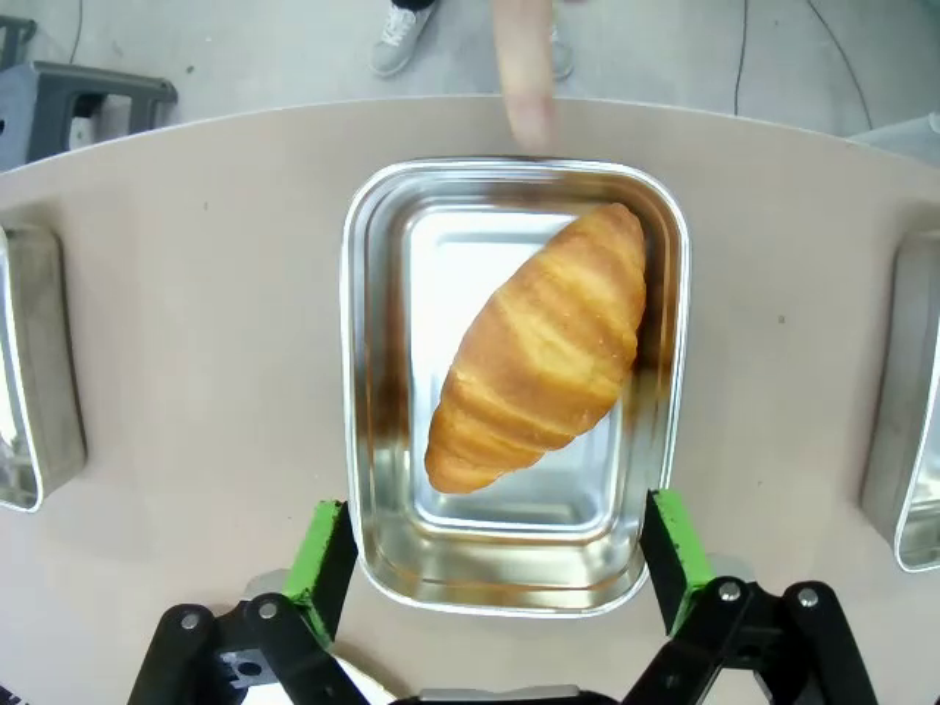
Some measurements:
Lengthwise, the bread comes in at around 13.1 cm.
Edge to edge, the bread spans 6.5 cm.
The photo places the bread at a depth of 19.9 cm.
